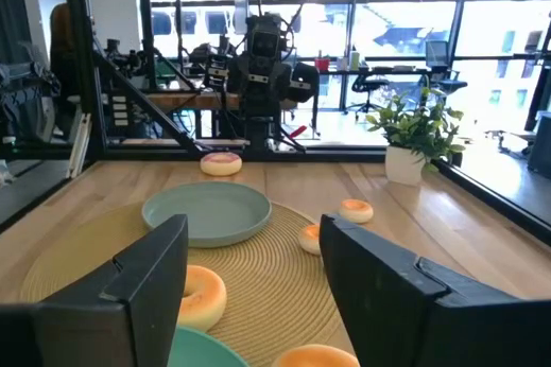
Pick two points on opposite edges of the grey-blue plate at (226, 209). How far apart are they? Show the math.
Actual span ~ 17.8 cm
Opposite edges: (142, 214), (269, 214)
Apparent span = 269 - 142 = 127 px
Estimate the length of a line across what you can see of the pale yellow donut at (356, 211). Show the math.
Actual span ~ 4.3 cm
Opposite edges: (340, 207), (371, 215)
Apparent span = sqrt((371 - 340)**2 + (215 - 207)**2) = 32 px
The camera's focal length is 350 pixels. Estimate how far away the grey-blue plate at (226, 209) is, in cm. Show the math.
Depth = focal length * actual span / apparent span = 350 * 17.8 / 127 = 49.1 cm
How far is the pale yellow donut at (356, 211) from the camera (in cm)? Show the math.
Depth = focal length * actual span / apparent span = 350 * 4.3 / 32 = 47.0 cm
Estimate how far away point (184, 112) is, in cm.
190.3
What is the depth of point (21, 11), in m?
3.212
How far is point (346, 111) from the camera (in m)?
4.489
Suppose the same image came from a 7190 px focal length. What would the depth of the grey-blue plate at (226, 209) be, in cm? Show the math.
Depth = focal length * actual span / apparent span = 7190 * 17.8 / 127 = 1007.7 cm
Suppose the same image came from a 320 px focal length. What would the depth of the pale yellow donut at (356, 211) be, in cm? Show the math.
Depth = focal length * actual span / apparent span = 320 * 4.3 / 32 = 43.0 cm
